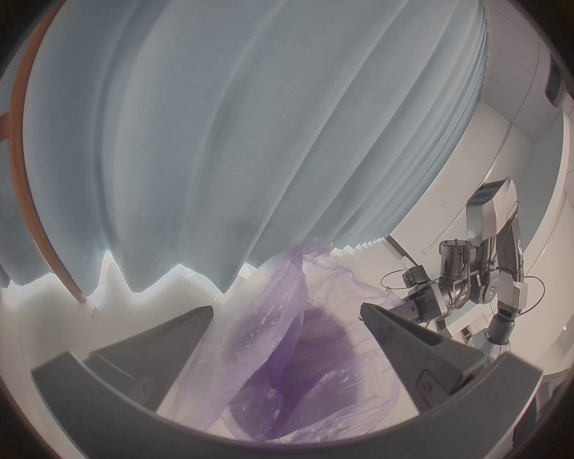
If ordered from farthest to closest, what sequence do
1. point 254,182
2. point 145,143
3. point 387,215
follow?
point 387,215
point 254,182
point 145,143

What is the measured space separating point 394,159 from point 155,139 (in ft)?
1.879

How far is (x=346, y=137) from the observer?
291 millimetres

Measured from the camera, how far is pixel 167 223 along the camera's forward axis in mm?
255

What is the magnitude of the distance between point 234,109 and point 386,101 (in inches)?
11.81

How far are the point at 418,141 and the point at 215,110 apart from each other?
70.2 centimetres

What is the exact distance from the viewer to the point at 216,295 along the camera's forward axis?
1.326ft

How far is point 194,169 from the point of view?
245mm

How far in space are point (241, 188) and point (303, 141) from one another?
0.404 ft

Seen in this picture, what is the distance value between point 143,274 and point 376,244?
1.859 metres

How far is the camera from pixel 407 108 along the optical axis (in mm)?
321

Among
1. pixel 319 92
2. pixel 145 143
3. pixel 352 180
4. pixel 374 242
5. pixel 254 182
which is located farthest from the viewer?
pixel 374 242

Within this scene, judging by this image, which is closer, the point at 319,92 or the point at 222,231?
the point at 319,92

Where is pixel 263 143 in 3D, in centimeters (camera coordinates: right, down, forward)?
(-3.4, -12.6, 21.5)

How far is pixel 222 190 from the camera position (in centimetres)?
26.0

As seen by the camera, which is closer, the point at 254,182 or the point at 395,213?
the point at 254,182

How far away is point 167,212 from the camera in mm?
241

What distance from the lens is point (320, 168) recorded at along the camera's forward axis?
329mm

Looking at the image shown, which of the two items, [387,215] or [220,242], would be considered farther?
[387,215]

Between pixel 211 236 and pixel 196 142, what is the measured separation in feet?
0.612

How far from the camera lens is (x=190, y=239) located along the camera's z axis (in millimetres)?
329

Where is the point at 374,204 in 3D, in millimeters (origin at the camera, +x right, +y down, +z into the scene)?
(393, -110, 659)

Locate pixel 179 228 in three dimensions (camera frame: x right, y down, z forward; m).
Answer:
(-0.233, -0.001, 0.303)
